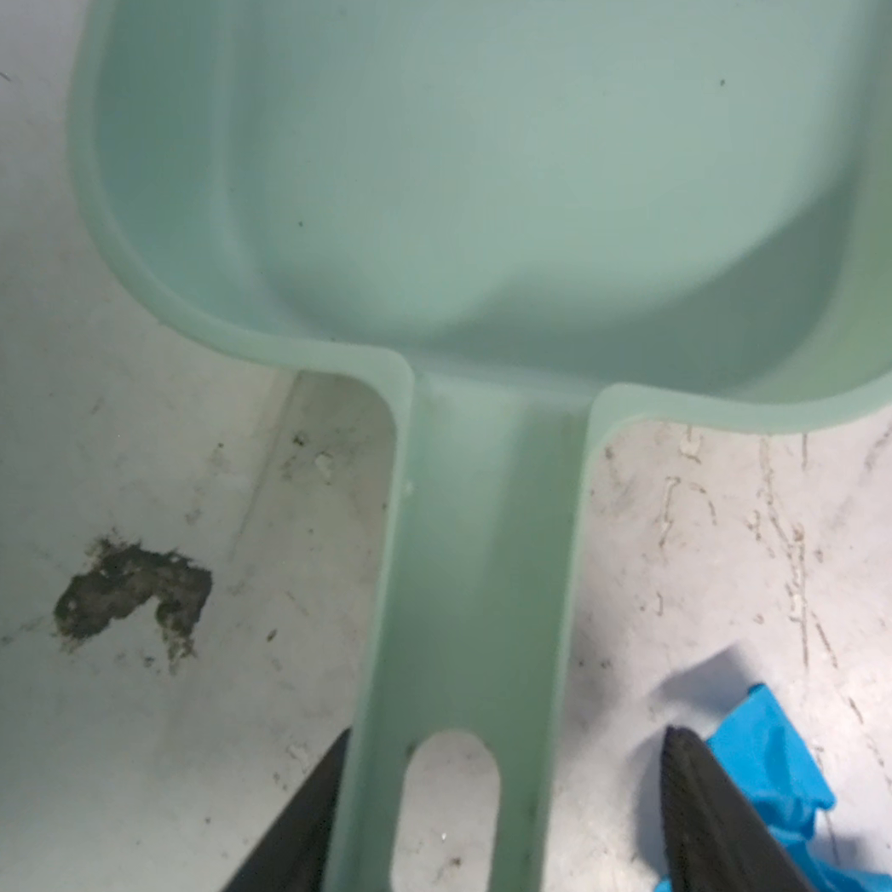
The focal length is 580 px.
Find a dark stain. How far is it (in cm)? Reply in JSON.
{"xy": [131, 574], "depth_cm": 11.5}
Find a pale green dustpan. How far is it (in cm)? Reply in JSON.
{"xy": [574, 183], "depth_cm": 11.2}
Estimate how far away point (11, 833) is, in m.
0.12
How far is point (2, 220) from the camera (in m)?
0.11
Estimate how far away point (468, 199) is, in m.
0.11
